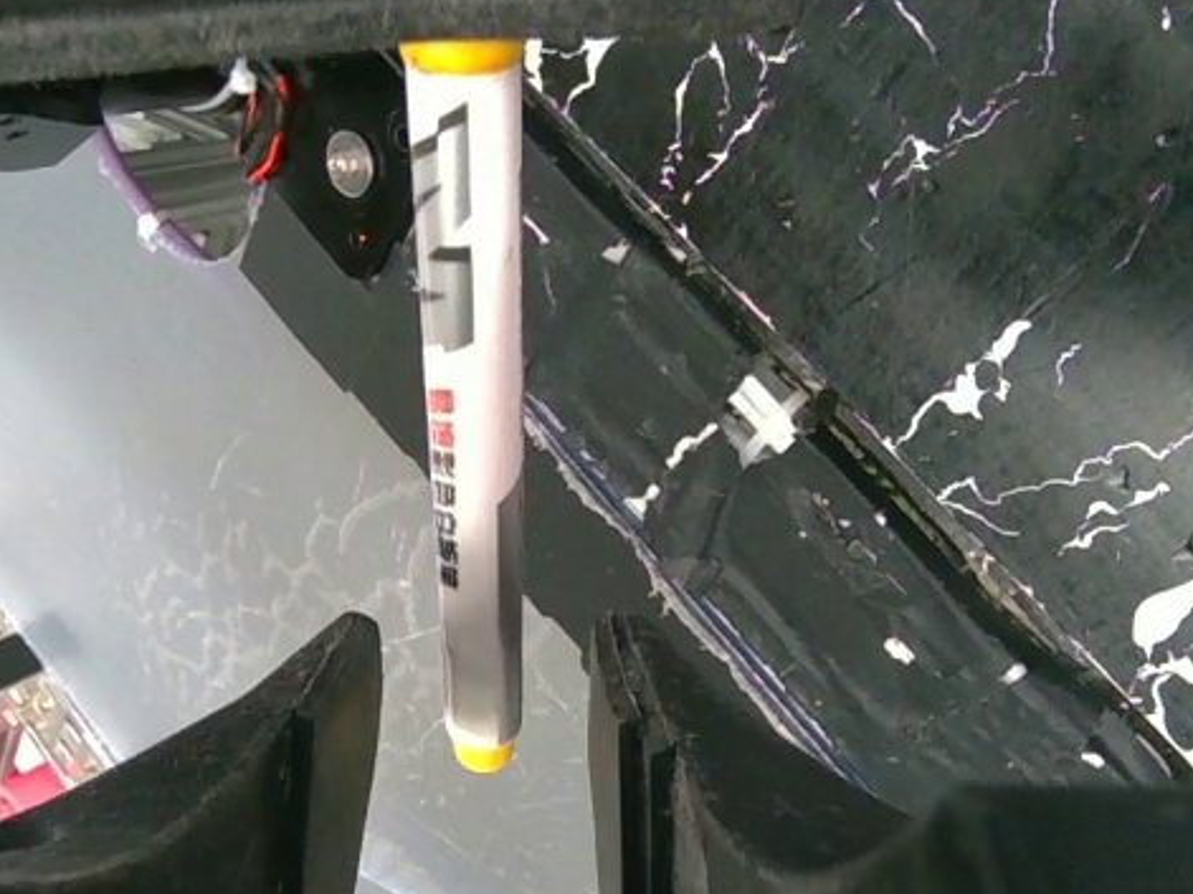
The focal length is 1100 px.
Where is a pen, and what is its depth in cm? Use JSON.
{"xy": [464, 72], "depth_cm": 9.7}
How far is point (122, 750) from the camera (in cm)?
63.6
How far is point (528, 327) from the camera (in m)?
0.332
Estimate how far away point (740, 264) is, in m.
0.272
